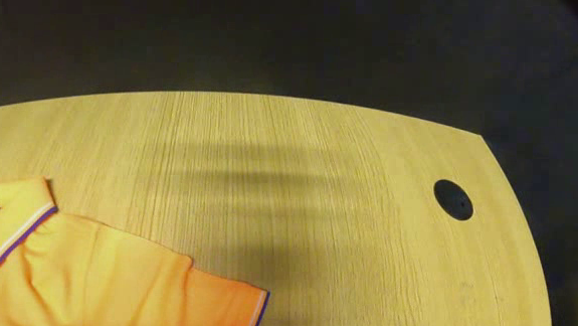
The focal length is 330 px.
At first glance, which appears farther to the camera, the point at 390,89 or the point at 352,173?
the point at 390,89

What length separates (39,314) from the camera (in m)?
0.147

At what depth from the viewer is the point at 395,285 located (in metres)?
0.229

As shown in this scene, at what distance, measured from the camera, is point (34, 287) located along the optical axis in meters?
0.162

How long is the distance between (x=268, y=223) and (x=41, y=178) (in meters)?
0.210

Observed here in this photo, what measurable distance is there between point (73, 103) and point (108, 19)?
139 millimetres

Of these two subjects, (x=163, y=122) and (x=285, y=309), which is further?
(x=163, y=122)

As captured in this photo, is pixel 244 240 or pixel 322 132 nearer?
pixel 244 240

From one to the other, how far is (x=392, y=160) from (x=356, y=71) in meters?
0.112

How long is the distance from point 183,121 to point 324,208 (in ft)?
0.563

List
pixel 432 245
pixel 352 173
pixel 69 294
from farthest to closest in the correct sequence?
pixel 352 173, pixel 432 245, pixel 69 294

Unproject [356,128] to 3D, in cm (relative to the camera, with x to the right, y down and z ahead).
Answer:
(7.8, -4.7, 36.6)

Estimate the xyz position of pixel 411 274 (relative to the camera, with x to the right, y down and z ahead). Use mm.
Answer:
(106, 92, 240)

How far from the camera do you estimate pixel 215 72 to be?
33.7 cm

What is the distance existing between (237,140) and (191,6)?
15.5 cm

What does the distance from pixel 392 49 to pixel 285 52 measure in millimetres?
113

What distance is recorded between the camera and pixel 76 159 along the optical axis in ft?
0.861

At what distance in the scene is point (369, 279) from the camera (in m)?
0.228

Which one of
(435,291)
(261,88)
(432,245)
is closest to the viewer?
(435,291)

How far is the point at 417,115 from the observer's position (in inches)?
15.87

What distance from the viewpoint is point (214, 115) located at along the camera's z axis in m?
0.336

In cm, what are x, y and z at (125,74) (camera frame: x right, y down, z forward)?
(-16.8, -12.1, 31.8)

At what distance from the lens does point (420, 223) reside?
0.282m
